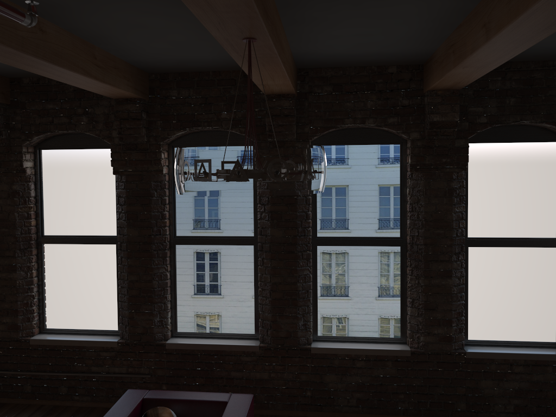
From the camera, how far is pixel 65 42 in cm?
325

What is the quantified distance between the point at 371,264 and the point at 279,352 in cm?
126

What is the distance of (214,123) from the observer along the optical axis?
469cm

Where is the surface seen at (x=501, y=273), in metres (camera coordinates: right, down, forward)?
(2.16, 0.84, 4.66)

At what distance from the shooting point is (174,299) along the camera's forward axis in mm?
5008

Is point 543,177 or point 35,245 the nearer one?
point 543,177

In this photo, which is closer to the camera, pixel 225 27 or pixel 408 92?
pixel 225 27

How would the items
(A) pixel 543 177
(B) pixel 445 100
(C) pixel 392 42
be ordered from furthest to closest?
1. (A) pixel 543 177
2. (B) pixel 445 100
3. (C) pixel 392 42

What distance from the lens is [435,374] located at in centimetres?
459

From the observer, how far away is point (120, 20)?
307 cm

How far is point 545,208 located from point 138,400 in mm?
4050

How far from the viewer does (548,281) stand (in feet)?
15.1

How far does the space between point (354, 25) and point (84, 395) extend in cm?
448

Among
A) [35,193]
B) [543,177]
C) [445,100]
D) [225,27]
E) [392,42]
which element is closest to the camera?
[225,27]

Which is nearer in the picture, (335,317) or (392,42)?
(392,42)

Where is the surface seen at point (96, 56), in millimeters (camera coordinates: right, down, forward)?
(-1390, -996, 3681)

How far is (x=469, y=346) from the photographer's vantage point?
4.68 metres

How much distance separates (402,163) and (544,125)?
1.31 meters

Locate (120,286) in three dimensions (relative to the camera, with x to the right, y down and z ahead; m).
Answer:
(-1.63, 1.04, 4.99)

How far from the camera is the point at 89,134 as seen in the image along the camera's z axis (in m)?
5.04

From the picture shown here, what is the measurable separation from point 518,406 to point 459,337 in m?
0.82

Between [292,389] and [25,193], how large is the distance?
11.2 feet

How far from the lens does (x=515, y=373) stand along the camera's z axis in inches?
178
